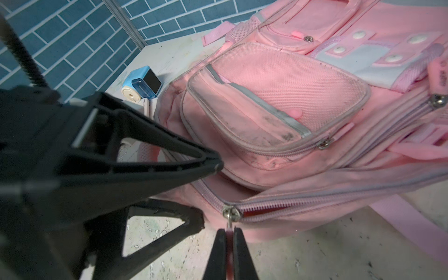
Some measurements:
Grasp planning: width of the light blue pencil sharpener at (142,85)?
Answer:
Around 100 millimeters, I'd say.
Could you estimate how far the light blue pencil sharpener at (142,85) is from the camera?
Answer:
Looks like 394 millimeters.
